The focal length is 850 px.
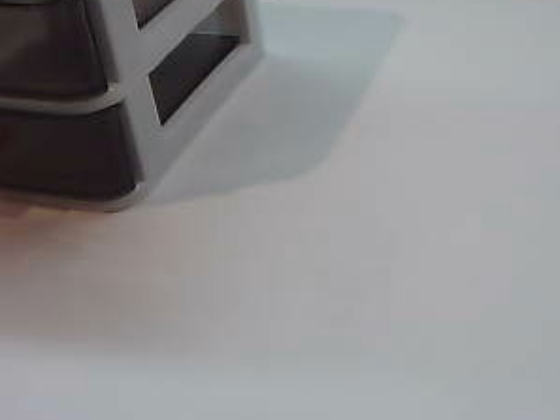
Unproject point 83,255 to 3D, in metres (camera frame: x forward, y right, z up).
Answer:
(0.361, -0.079, -0.018)

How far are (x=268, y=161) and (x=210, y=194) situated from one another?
0.03 m

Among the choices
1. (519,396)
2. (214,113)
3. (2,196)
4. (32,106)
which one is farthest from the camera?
(214,113)

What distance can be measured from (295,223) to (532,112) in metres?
0.14

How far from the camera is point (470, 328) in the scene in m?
0.30

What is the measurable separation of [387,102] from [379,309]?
150 millimetres

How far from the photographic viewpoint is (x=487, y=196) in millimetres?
357

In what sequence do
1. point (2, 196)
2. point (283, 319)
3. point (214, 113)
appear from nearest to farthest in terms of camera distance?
point (283, 319) → point (2, 196) → point (214, 113)

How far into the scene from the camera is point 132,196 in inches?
15.09

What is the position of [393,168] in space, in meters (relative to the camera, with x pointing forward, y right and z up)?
(0.383, 0.051, 0.019)

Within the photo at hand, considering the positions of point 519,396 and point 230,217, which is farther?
point 230,217

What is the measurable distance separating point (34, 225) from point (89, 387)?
104 millimetres

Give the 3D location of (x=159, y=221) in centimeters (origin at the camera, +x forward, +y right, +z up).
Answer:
(37.4, -5.1, -0.5)

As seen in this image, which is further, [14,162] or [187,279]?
[14,162]

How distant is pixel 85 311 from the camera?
333 mm

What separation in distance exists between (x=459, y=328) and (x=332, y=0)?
30.2 centimetres

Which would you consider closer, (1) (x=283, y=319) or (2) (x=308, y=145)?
(1) (x=283, y=319)

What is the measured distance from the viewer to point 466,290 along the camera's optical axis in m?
0.31

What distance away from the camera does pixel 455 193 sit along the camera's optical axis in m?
0.36

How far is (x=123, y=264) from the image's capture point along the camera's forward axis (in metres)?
0.35

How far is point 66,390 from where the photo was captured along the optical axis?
0.991 ft

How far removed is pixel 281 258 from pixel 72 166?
3.93 inches

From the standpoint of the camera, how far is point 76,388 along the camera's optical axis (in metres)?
0.30
